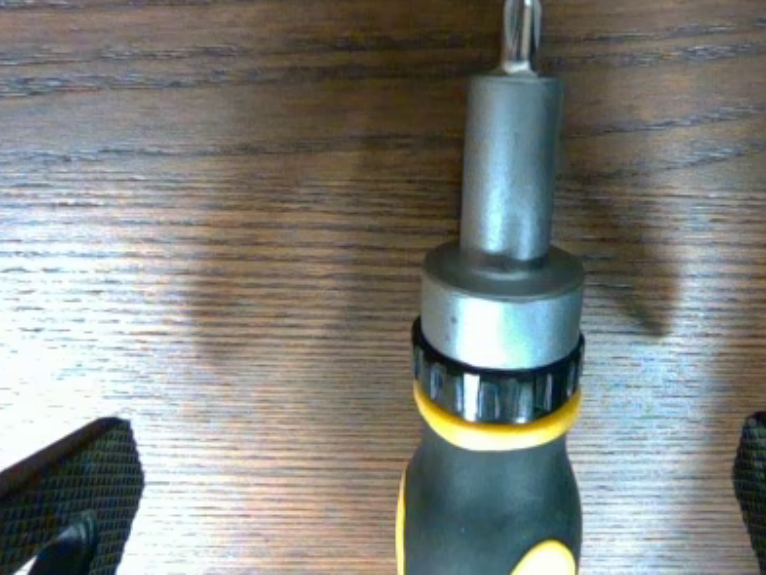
- The screwdriver seen at (490, 519) is how far from the camera?
A. 4.0 cm B. 6.0 cm C. 13.1 cm D. 8.8 cm
- D
- Which way should you move, and how far in each direction, so you point directly at the screwdriver seen at (490, 519)?
- right 0.8 cm and down 0.4 cm
